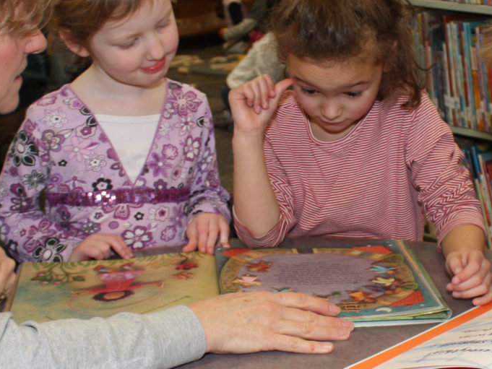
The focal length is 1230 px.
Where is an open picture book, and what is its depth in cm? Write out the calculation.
Position in the image: (238, 269)
Edges: (17, 290), (430, 281)
Span in pixels = √((430 - 17)² + (290 - 281)²) = 413 px
Physical span ≈ 41.8 cm
Distance = focal length × physical span / span in pixels = 1230 × 41.8 / 413 = 124.5 cm
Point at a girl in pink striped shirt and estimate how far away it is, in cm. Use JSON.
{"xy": [352, 126], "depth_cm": 162.5}
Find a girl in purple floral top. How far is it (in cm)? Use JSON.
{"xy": [112, 120], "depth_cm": 154.3}
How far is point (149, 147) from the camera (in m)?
1.553
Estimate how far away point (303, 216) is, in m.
1.641
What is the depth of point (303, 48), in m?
1.504
